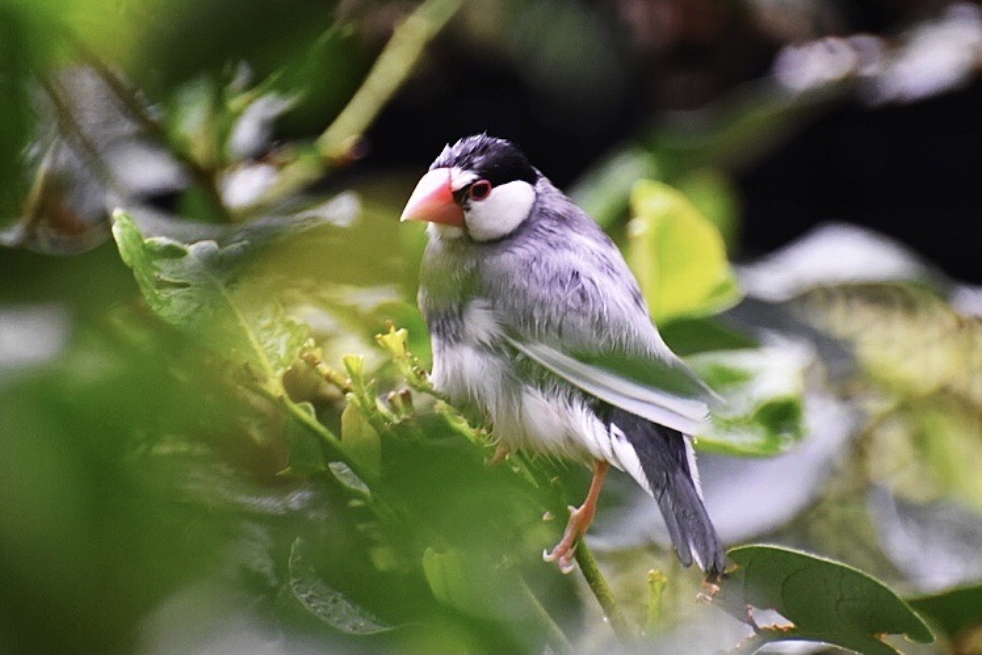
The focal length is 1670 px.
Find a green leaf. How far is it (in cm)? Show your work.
Pixel: (213, 293)
Edges: (113, 225), (297, 351)
Apparent span = sqrt((297 - 113)**2 + (351 - 225)**2) = 223 px
Physical span ~ 5.7 cm
Depth = focal length * physical span / apparent span = 1670 * 5.7 / 223 = 42.7 cm
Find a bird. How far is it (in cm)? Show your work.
Pixel: (554, 339)
Edges: (436, 158), (712, 579)
Apparent span = sqrt((712 - 436)**2 + (579 - 158)**2) = 503 px
Physical span ~ 13.2 cm
Depth = focal length * physical span / apparent span = 1670 * 13.2 / 503 = 43.8 cm
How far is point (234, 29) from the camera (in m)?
0.458
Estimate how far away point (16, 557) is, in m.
0.353
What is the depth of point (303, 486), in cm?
46.2
